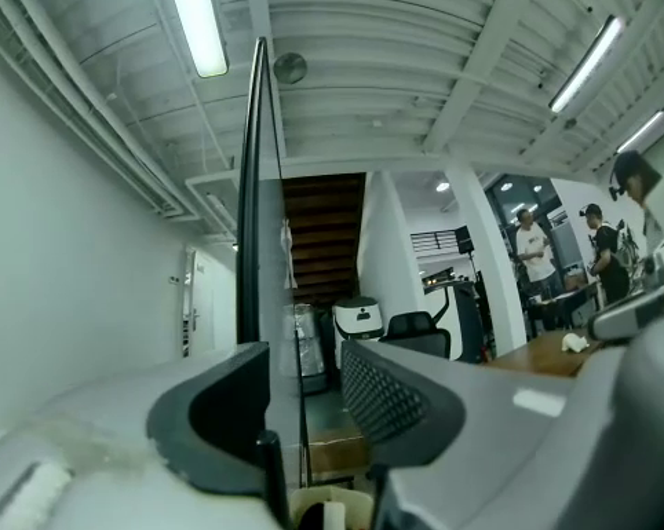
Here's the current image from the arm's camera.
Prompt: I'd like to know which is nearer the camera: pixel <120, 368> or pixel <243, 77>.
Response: pixel <243, 77>

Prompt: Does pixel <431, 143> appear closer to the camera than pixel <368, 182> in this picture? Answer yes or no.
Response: yes

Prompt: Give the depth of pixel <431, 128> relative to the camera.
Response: 1.88 m

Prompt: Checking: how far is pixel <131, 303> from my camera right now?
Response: 1.52 m

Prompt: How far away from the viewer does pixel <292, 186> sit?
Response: 2.21 m

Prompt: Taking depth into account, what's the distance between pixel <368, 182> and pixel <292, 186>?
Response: 0.98 m

